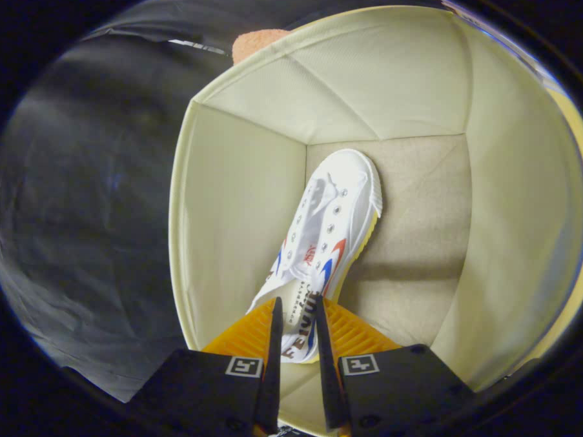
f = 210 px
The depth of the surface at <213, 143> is 18 cm.
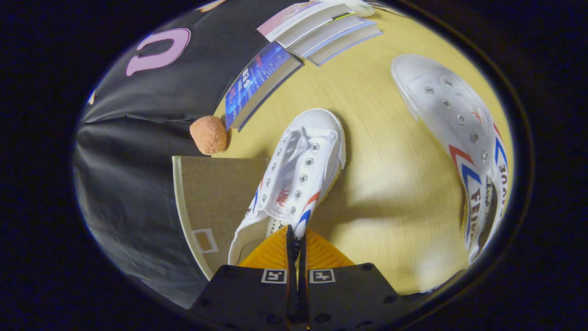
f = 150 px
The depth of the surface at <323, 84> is 17 cm.
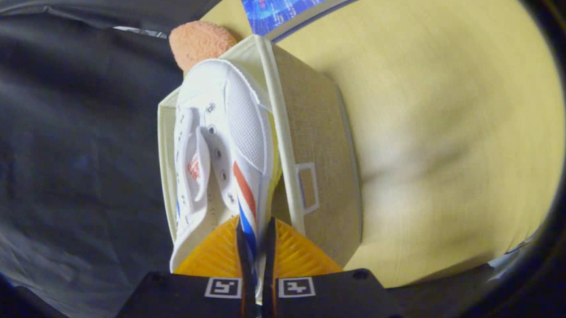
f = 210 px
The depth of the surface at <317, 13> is 25 cm.
